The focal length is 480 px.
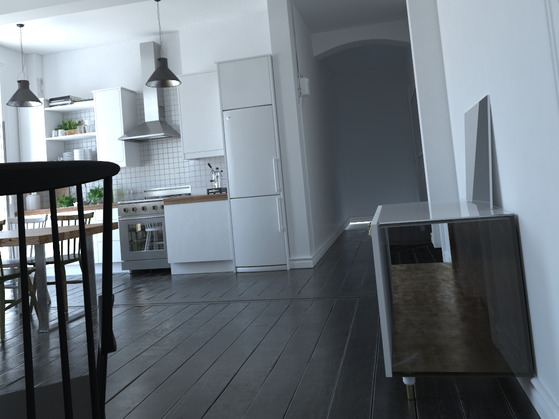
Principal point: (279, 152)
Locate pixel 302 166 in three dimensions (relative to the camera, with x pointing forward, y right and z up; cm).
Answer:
(527, 25, -15)

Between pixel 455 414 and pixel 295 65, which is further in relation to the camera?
pixel 295 65

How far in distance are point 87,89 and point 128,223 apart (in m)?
2.19

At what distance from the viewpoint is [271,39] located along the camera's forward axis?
5.40 metres

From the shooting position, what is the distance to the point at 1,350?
3.19 meters

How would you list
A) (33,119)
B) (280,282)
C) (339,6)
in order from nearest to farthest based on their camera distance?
(280,282) < (339,6) < (33,119)

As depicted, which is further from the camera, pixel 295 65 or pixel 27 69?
pixel 27 69

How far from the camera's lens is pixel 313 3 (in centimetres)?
592

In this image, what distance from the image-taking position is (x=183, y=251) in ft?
17.9

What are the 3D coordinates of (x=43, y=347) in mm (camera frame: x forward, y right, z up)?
(3154, -1546, -1284)

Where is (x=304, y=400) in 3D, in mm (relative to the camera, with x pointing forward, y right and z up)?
(2050, 108, -1061)

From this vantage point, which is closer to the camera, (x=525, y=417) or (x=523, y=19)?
(x=523, y=19)

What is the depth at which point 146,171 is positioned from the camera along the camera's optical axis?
21.4 ft

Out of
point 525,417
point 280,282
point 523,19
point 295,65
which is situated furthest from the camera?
point 295,65

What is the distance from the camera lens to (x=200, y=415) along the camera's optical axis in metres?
2.00

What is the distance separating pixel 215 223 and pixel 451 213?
11.5 ft

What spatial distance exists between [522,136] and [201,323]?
8.35 ft

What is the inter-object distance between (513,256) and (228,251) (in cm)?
528

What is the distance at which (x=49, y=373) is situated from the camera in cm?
266

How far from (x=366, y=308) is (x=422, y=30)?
2076 mm

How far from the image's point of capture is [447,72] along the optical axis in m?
3.37

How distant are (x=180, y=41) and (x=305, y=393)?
5.12 metres

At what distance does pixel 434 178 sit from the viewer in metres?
3.53
